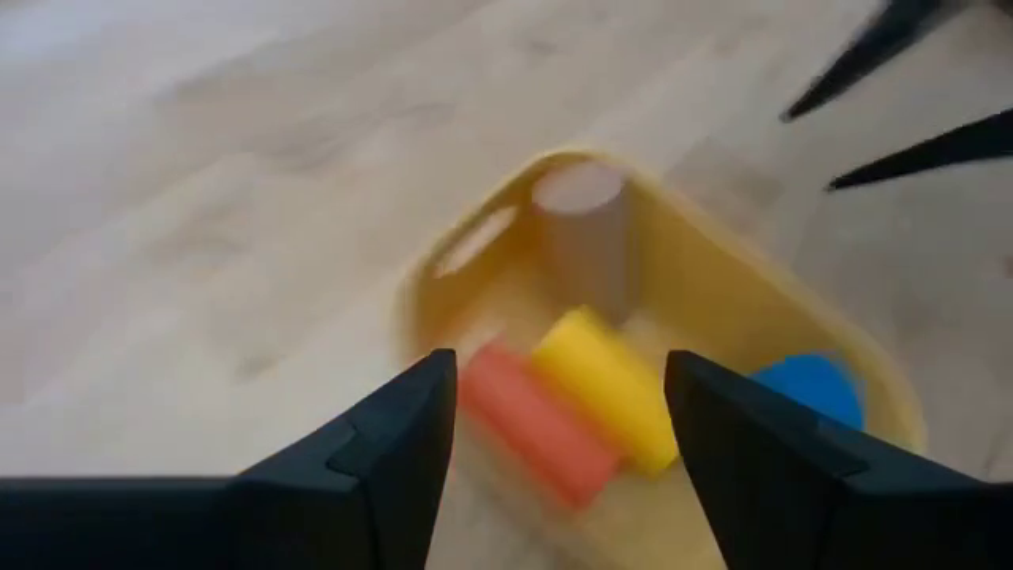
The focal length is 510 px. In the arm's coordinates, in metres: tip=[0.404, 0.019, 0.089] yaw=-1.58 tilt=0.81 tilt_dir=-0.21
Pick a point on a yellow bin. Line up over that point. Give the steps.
Yellow bin: pixel (725, 309)
Spot straight below the gripper: (501, 434)
Gap right in the image ≈ 0.084 m
Gap up in the image ≈ 0.047 m
Image right, in the arm's axes = (cos(yaw), sin(yaw)) = (cos(-1.58), sin(-1.58)) = (-0.009, -1.000)
Image up, in the arm's axes = (-sin(yaw), cos(yaw)) = (1.000, -0.009)
Move = gap right · image right + gap up · image up = 0.084 · (-0.009, -1.000) + 0.047 · (1.000, -0.009) = (0.046, -0.084) m
Target = tip + move = (0.404, 0.019) + (0.046, -0.084) = (0.450, -0.065) m
Distance to move = √(0.046² + (-0.084)²) = 0.096 m
Lined up already (within 0.02 m)? 0.096 ≥ 0.02, so no
